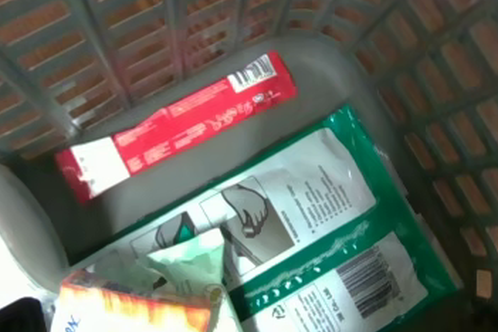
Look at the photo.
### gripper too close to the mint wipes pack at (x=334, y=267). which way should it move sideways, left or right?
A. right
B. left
B

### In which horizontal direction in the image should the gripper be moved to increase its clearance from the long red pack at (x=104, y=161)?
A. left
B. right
B

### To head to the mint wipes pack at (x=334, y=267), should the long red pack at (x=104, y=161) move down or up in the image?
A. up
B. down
B

